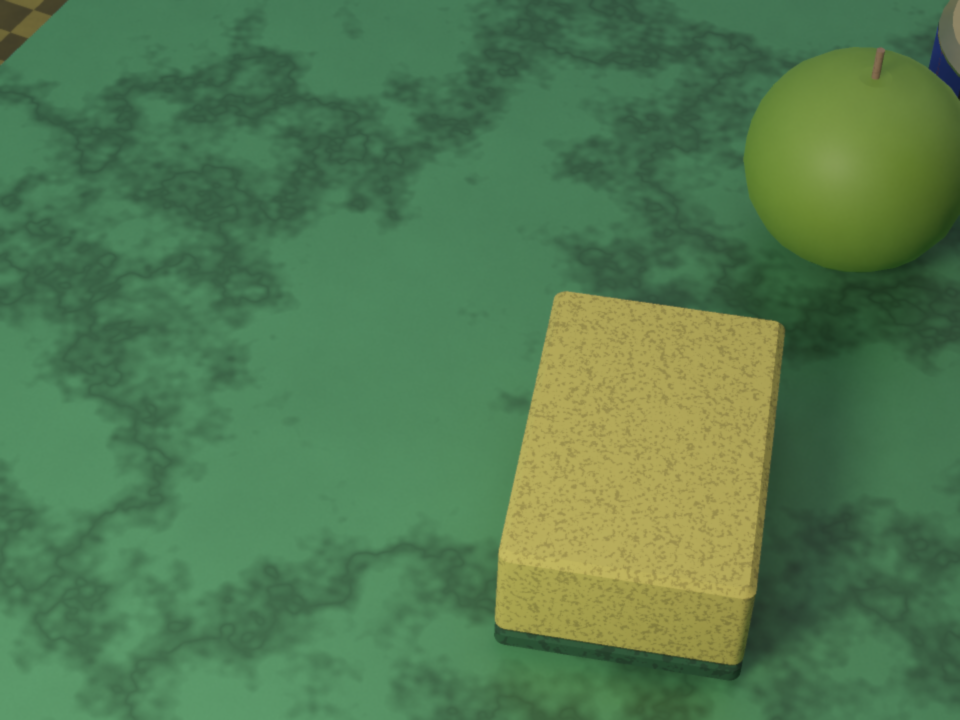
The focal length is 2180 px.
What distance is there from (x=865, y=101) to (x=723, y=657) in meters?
0.18

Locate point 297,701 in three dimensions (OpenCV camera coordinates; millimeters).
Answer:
(-48, 90, 572)

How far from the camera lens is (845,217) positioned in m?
0.65

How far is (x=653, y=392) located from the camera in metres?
0.60

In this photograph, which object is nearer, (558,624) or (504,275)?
(558,624)

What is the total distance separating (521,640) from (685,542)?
0.05 meters

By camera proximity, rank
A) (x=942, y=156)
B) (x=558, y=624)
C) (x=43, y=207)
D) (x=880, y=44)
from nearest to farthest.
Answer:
(x=558, y=624) → (x=942, y=156) → (x=43, y=207) → (x=880, y=44)

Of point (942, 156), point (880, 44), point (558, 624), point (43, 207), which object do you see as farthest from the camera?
point (880, 44)

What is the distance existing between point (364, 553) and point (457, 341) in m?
0.09

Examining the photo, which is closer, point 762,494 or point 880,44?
point 762,494

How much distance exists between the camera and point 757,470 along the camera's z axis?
22.93 inches

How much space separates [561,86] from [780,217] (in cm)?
12.0

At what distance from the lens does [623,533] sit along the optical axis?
566 millimetres

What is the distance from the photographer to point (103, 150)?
2.376 ft

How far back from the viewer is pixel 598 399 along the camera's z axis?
0.60 m

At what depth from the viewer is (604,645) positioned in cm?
58.0

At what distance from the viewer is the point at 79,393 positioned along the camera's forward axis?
0.65 m

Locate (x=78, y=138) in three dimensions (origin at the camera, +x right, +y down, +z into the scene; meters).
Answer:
(-0.134, -0.074, 0.728)

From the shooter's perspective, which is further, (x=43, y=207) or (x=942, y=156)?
(x=43, y=207)

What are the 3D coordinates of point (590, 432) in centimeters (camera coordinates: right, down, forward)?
(3.0, 2.0, 59.0)

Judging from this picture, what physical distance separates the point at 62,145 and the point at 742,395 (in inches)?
10.16

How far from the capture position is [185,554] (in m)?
0.60

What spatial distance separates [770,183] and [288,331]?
0.15 metres
